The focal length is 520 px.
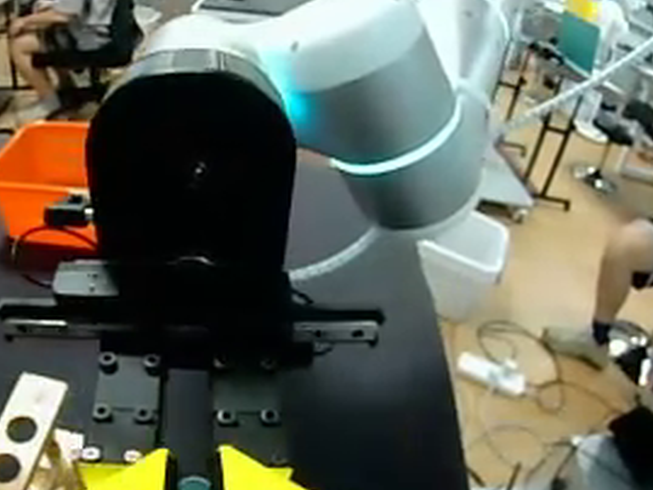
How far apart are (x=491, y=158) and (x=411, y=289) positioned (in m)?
2.246

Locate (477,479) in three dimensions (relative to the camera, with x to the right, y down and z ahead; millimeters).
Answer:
(442, 616, 1268)

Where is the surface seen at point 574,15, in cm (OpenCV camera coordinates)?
(134.9, -114.5, 226.3)

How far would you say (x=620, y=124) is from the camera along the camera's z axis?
3.145m

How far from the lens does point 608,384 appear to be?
1.681 meters

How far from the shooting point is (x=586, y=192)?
295.9 cm

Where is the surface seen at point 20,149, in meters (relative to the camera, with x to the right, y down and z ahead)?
(-0.368, -0.123, 0.545)

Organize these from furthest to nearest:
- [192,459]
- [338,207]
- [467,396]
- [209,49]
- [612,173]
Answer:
[612,173], [467,396], [338,207], [192,459], [209,49]

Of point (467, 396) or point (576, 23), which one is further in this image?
point (576, 23)

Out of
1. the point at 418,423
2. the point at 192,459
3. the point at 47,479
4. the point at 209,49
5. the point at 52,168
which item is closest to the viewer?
the point at 209,49

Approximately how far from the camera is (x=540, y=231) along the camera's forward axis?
95.01 inches

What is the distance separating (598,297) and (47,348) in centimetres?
174.8

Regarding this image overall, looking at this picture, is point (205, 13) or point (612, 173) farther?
point (612, 173)

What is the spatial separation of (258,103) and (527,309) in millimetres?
1963

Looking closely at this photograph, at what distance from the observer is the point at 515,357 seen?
168.0cm

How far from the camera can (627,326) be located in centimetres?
190.7

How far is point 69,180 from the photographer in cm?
61.5

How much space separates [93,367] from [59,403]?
128 mm

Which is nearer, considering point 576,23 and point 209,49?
point 209,49

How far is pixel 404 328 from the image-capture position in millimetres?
545

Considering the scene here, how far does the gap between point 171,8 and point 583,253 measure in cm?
324.9

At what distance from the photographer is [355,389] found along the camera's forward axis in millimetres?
467

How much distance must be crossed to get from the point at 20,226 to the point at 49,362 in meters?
0.189
